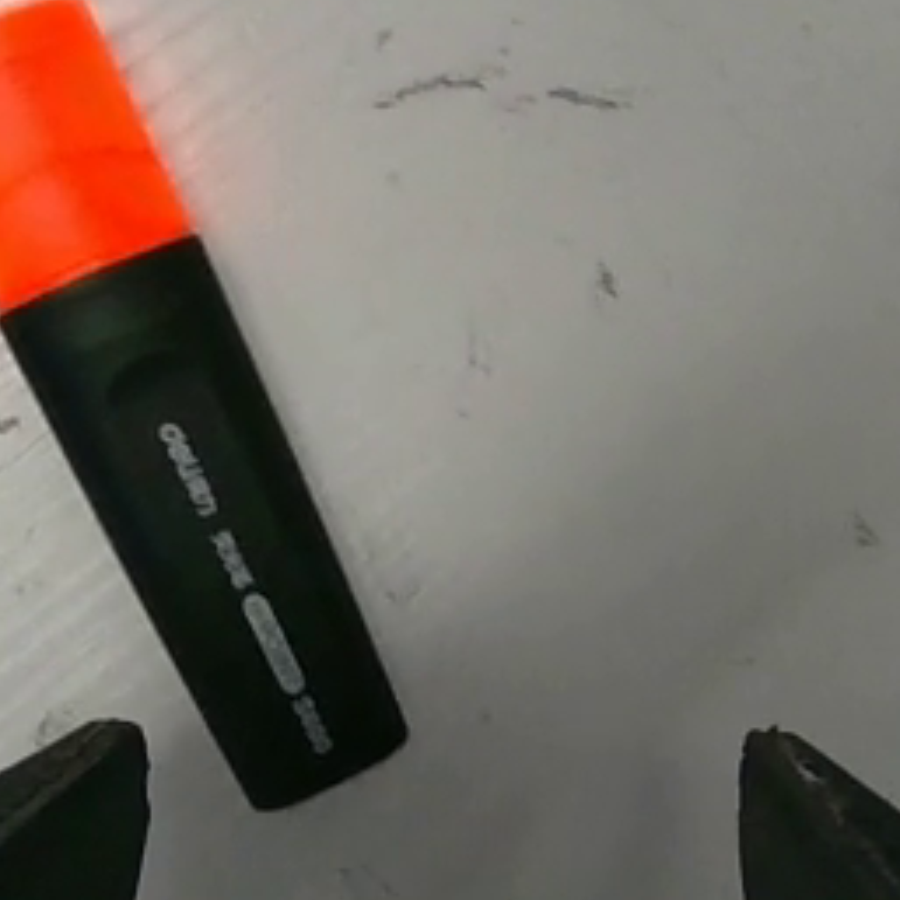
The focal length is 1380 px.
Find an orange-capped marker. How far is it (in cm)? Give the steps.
Pixel: (71, 218)
Endpoints: (64, 444), (248, 358)
Size in the image = √((248 - 64)² + (444 - 358)²) = 203 px
True size ≈ 2.5 cm
Depth = focal length × true size / size in the image = 1380 × 2.5 / 203 = 17.0 cm
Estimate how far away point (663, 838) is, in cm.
20.9
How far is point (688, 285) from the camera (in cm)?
20.1
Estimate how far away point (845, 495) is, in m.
0.211
